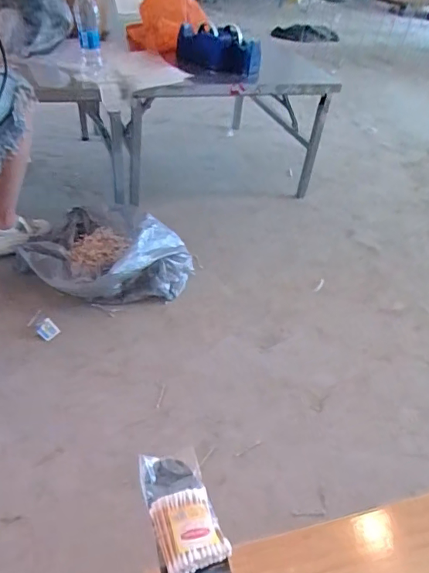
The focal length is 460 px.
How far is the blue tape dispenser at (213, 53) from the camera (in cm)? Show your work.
Edges: (176, 44), (260, 57)
Real span ≈ 29.7 cm
Apparent span = √((260 − 176)² + (57 − 44)²) = 85 px
Depth = focal length × real span ÷ apparent span = 460 × 29.7 ÷ 85 = 160.7 cm
